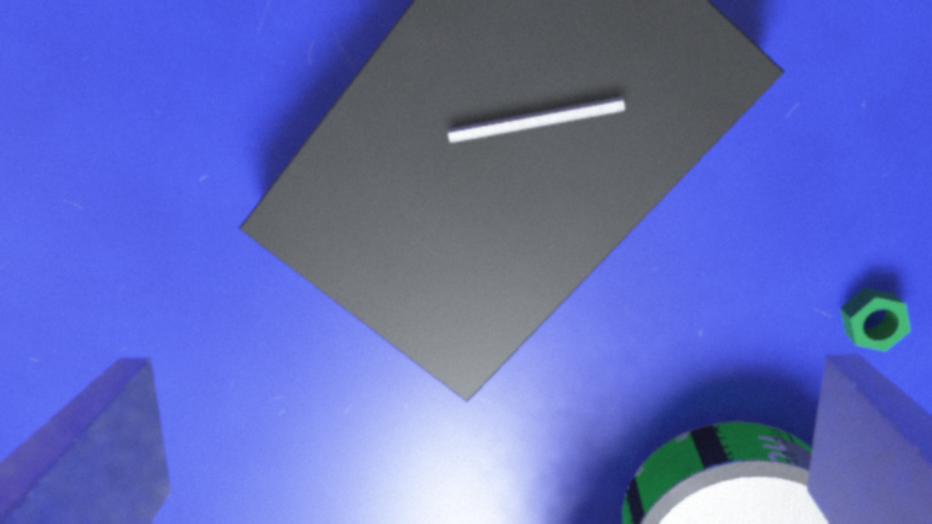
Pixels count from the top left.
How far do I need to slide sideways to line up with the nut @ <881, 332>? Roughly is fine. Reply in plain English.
Measured sideways from the fingers, the position of the nut @ <881, 332> is 15 cm right.
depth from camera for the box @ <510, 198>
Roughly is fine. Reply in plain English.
The box @ <510, 198> appears at a camera distance of 26 cm.
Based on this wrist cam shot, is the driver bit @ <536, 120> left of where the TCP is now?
no
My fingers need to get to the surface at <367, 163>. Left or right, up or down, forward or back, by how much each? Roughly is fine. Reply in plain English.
The arm brings its fingertips to the surface at <367, 163> by translating the gripper 4 cm left, 1 cm up and 15 cm forward.
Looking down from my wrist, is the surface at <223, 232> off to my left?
yes
